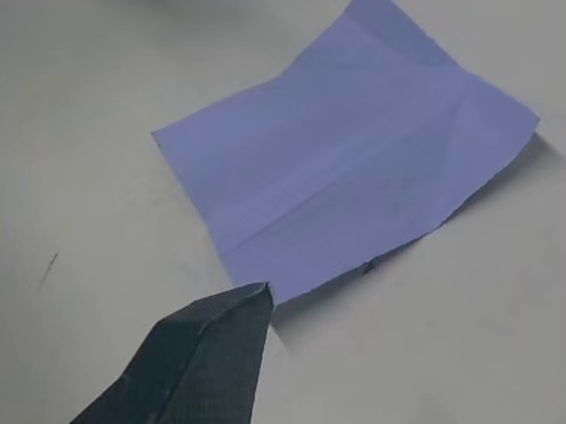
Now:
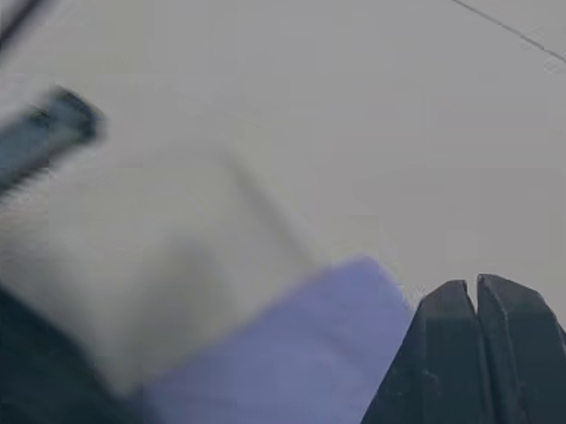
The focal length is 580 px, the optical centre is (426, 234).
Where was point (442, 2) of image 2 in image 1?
out of view
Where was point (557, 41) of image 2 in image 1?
out of view
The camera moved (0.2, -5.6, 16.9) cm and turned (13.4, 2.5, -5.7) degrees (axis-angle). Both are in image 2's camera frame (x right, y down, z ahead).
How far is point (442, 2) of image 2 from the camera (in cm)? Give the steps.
Same point in image 1: out of view, so can't triangulate
Estimated depth ≈ 34.7 cm
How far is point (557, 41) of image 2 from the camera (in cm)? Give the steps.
Same point in image 1: out of view, so can't triangulate
Estimated depth ≈ 30.8 cm
